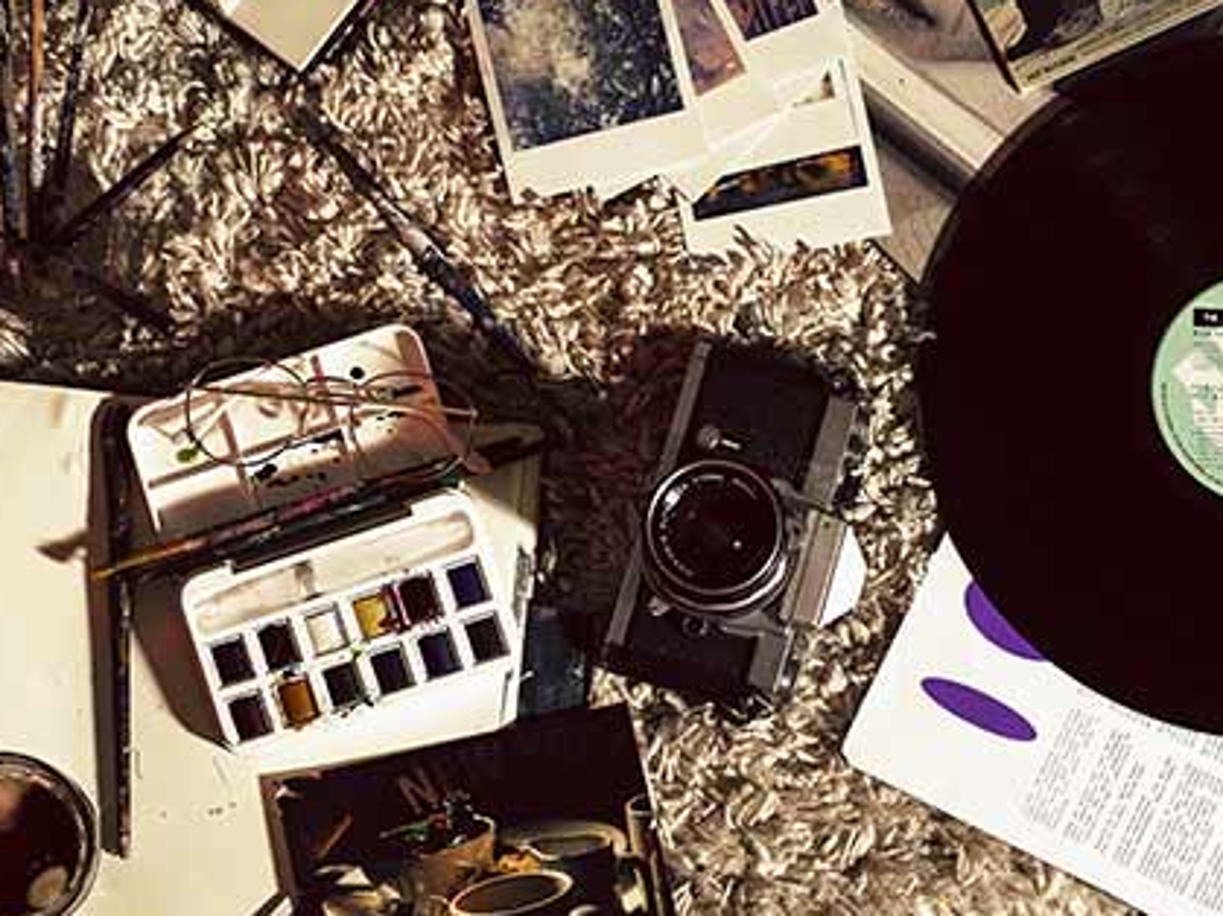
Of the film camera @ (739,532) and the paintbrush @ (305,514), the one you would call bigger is the paintbrush.
